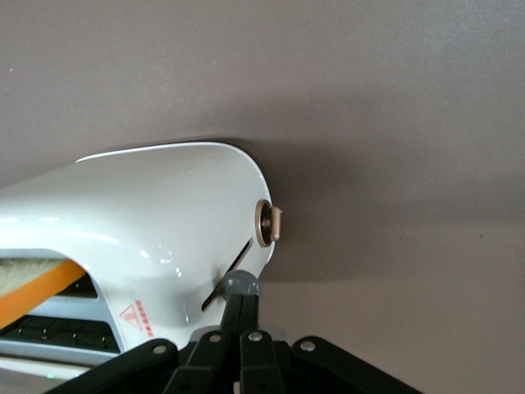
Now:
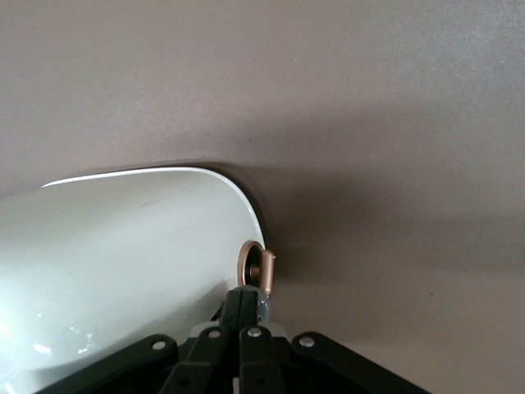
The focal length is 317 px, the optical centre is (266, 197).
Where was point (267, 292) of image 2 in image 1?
[276, 238]
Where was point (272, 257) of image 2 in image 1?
[279, 211]
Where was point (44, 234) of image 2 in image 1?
[132, 188]
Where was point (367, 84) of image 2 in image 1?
[352, 76]
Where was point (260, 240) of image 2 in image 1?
[269, 199]
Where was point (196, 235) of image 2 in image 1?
[229, 191]
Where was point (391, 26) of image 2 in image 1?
[371, 32]
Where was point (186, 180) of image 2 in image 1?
[213, 152]
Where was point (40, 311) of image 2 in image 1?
[148, 235]
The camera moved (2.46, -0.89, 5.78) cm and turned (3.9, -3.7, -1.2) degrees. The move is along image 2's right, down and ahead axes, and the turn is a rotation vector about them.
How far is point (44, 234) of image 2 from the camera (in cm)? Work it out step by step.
In image 1: (132, 188)
Lens distortion: small
Without the rotation = (132, 188) rotated by (-3.9, 3.7, 1.2) degrees = (156, 207)
Disparity in x = 156 − 44 = 112 px
Pixels from centre = 156 − 266 = -110 px
Depth = (focal length × move right − pixels from centre × move ahead) / disparity = (317 × 2.46 − (-110) × 5.78) / 112 = (779.82 − (-635.8)) / 112 = 1415.62 / 112 = 12.6 cm
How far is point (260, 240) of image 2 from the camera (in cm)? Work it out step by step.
In image 1: (269, 199)
Lens distortion: small
Without the rotation = (269, 199) rotated by (-3.9, 3.7, 1.2) degrees = (289, 221)
Disparity in x = 289 − 260 = 29 px
Pixels from centre = 289 − 266 = 23 px
Depth = (focal length × move right − pixels from centre × move ahead) / disparity = (317 × 2.46 − 23 × 5.78) / 29 = (779.82 − 132.94) / 29 = 646.88 / 29 = 22.3 cm
